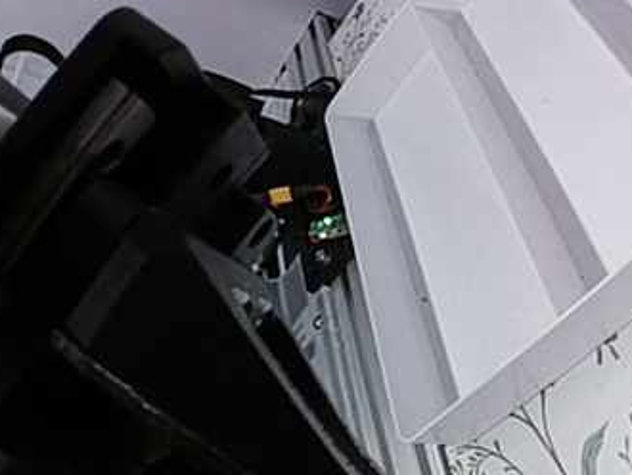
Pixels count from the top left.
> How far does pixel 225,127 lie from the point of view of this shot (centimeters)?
It's about 11.3 cm away.
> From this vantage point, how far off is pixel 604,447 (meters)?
It's about 0.236 m away.
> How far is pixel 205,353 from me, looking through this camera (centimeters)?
That's 8.8 cm.
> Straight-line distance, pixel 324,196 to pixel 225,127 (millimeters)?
The distance is about 365 mm.
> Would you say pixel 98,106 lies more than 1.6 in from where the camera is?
yes
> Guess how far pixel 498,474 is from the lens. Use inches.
The depth is 11.1 in.
